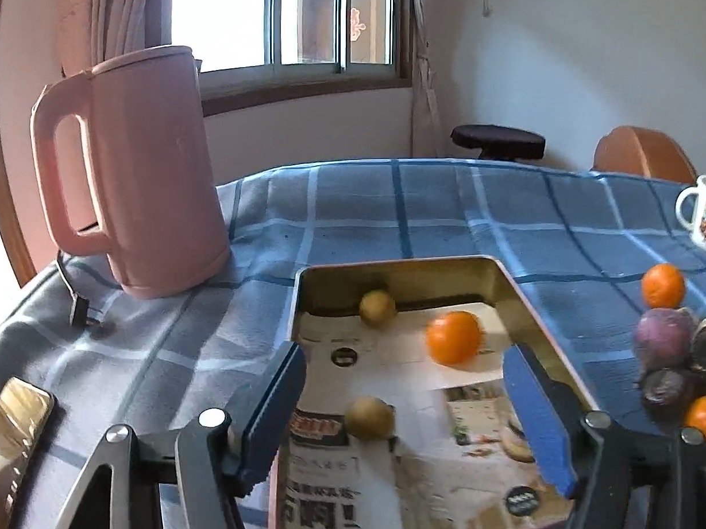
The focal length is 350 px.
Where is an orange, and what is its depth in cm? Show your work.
Position in the image: (454, 334)
Endpoints: (427, 346), (481, 328)
Size in the image = √((481 - 427)² + (346 - 328)²) = 57 px
Real size ≈ 3.7 cm
Distance from the camera = focal length · real size / size in the image = 350 · 3.7 / 57 = 22.7 cm
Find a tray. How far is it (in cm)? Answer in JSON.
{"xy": [448, 492], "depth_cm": 14.8}
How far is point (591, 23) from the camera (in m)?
1.796
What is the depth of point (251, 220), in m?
0.395
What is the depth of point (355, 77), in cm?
173.6
